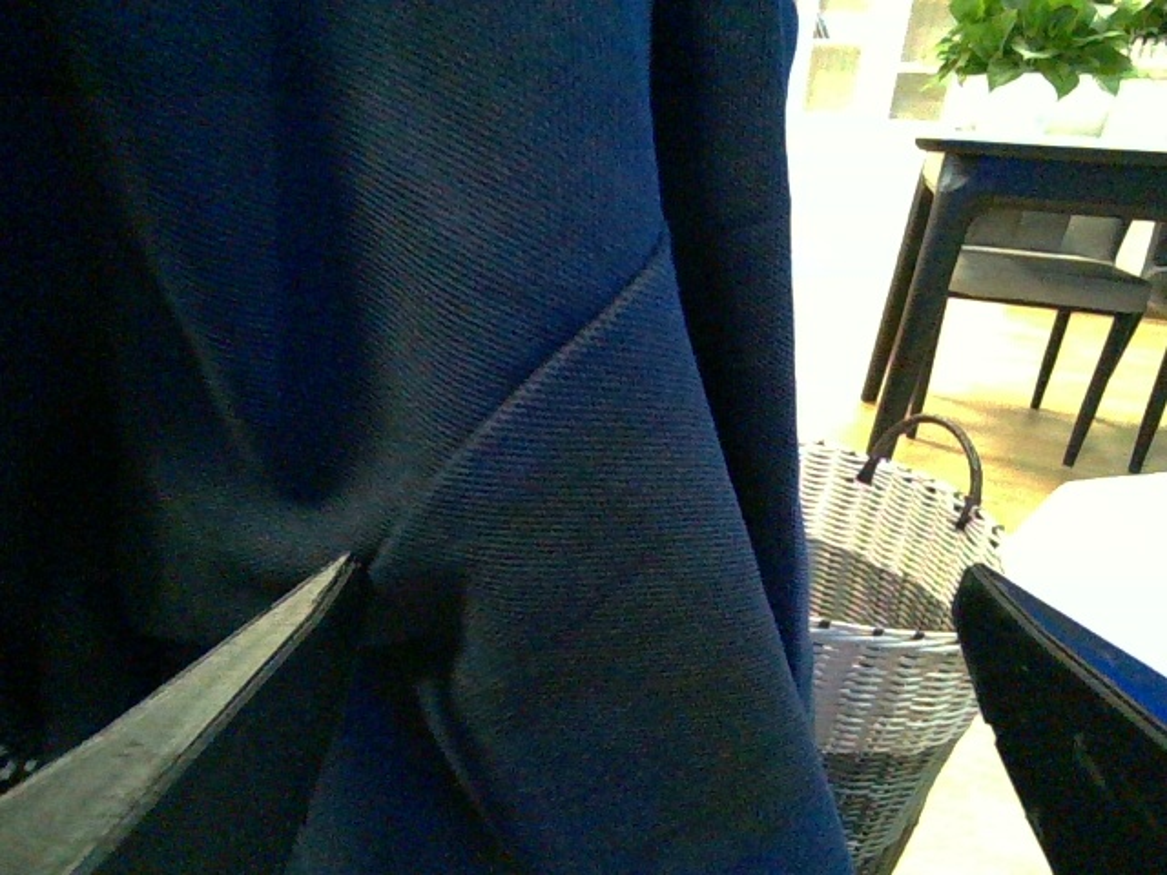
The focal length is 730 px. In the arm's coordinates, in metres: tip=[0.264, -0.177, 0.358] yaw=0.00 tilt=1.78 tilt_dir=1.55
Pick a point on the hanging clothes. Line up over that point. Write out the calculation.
Hanging clothes: at (458, 365)
Going straight down, the gripper lands at: (656, 579)
Error right in the image ≈ -0.022 m
Error up in the image ≈ -0.012 m, ignoring height (the point only appears above the landing spot because of the viewpoint)
Image right, in the arm's axes = (cos(yaw), sin(yaw)) = (cos(0.00), sin(0.00)) = (1.000, 0.000)
Image up, in the arm's axes = (-sin(yaw), cos(yaw)) = (0.000, 1.000)
Move = error right × image right + error up × image up = -0.022 × (1.000, 0.000) + (-0.012) × (0.000, 1.000) = (-0.022, -0.012) m
New position = tip + move = (0.264, -0.177) + (-0.022, -0.012) = (0.242, -0.189) m
Length of the move = √((-0.022)² + (-0.012)²) = 0.025 m
Lined up to begin with (within 0.02 m)? 0.025 ≥ 0.02, so no
